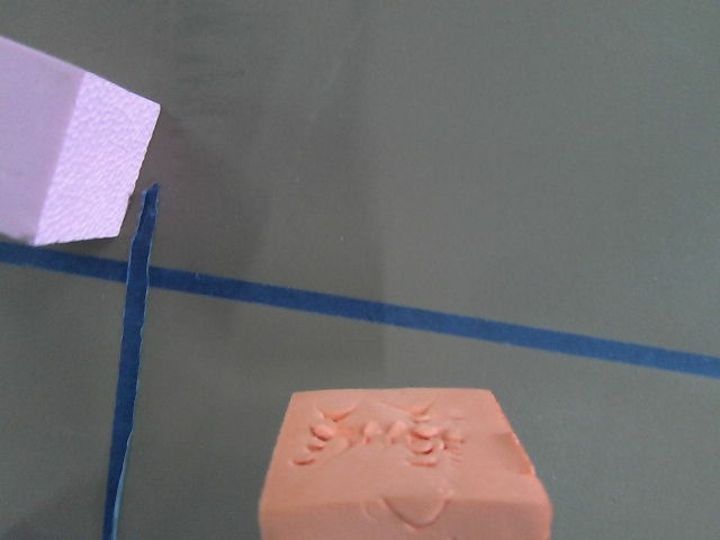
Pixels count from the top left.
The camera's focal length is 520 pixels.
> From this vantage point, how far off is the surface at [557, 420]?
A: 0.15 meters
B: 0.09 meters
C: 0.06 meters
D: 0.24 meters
D
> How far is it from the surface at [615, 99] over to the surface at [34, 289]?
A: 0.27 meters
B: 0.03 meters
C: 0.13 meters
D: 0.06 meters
A
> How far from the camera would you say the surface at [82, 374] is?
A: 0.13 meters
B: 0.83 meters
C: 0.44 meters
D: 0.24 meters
D
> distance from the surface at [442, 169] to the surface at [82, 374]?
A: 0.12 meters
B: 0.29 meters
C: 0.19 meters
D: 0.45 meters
C
